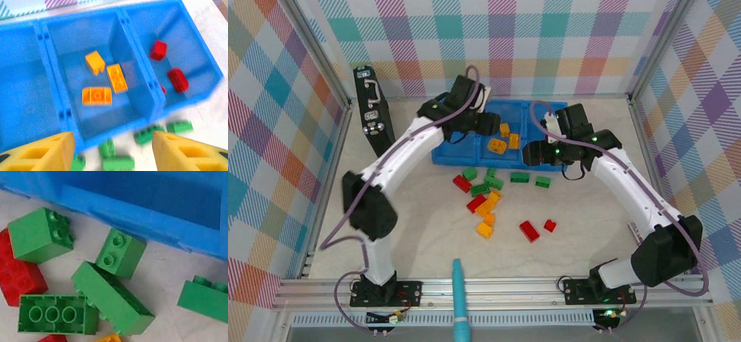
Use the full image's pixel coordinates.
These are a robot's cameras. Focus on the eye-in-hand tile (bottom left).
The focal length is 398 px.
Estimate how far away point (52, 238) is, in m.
0.318
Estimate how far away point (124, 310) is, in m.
0.289
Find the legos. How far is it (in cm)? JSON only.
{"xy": [57, 314], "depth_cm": 32.8}
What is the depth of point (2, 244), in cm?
34.5
